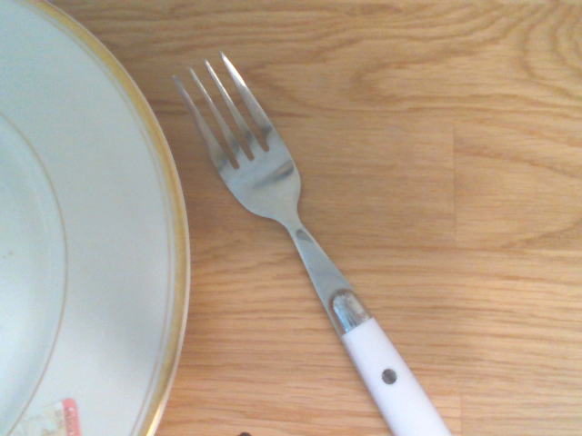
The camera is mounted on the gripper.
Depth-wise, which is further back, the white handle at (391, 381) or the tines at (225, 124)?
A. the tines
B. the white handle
A
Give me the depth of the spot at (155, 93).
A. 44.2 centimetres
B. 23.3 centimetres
B
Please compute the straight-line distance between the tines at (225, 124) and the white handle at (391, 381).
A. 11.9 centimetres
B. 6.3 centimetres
A
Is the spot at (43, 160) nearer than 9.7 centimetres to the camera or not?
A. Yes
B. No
B
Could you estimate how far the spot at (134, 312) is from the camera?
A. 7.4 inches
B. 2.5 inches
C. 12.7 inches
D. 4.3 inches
A
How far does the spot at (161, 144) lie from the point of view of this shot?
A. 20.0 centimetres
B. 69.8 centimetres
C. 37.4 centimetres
A
